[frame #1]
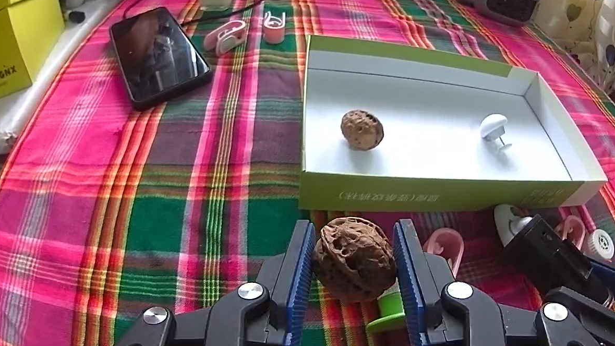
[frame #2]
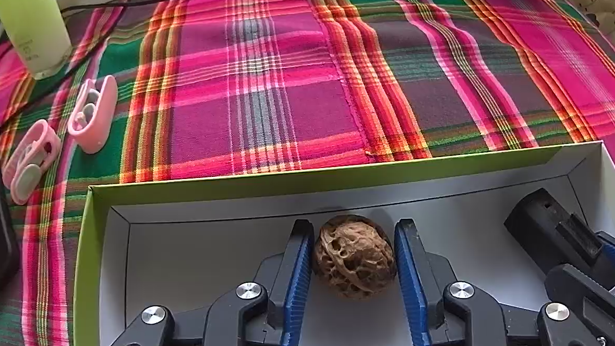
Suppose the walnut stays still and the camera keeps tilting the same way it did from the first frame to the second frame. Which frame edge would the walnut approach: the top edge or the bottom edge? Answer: The bottom edge
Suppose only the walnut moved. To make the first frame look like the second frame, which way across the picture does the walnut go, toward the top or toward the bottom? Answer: Toward the bottom
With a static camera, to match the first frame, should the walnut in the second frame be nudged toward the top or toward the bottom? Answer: Toward the top
